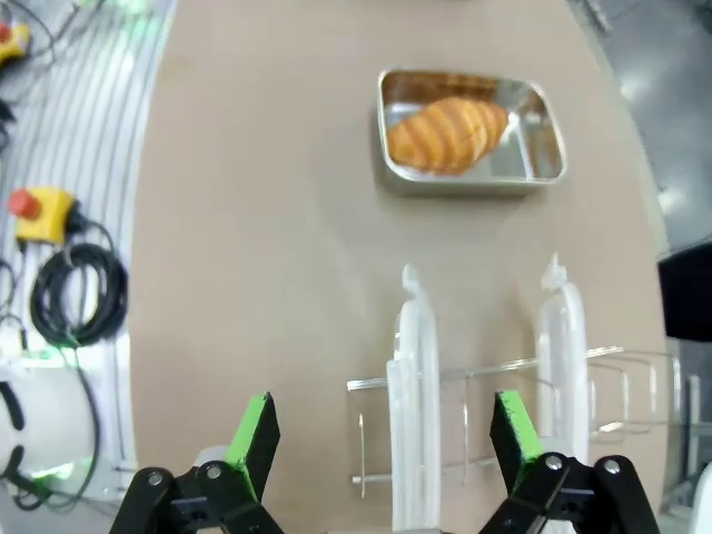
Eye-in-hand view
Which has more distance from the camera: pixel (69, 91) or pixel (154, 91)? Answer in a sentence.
Pixel (69, 91) lies farther out.
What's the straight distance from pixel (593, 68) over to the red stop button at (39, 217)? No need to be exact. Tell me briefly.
About 80 centimeters.
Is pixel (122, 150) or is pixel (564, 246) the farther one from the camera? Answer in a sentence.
Pixel (122, 150) sits farther back.
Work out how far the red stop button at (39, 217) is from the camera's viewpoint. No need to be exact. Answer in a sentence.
The depth is 42 centimeters.
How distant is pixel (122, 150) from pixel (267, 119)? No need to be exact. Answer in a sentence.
My estimate is 28 centimeters.
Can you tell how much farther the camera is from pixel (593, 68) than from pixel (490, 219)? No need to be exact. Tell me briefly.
By about 7 centimeters.
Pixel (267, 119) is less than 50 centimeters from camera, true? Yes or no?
yes
